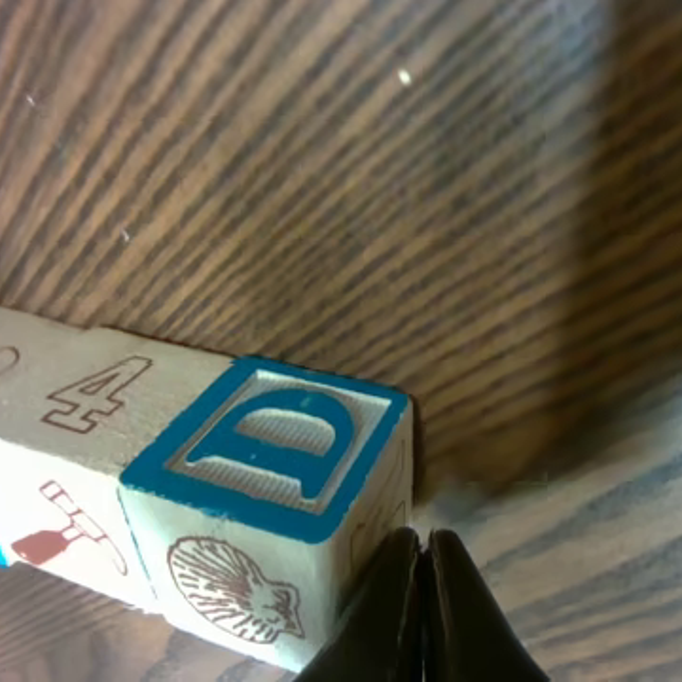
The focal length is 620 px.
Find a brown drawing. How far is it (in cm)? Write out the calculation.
Location: (247, 603)
Endpoints: (169, 549), (302, 636)
Span in pixels = sqrt((302 - 169)**2 + (636 - 549)**2) = 159 px
True span ~ 2.1 cm
Distance from the camera = focal length * true span / span in pixels = 620 * 2.1 / 159 = 8.2 cm
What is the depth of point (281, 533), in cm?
7.2
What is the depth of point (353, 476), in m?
0.080
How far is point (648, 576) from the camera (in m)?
0.095
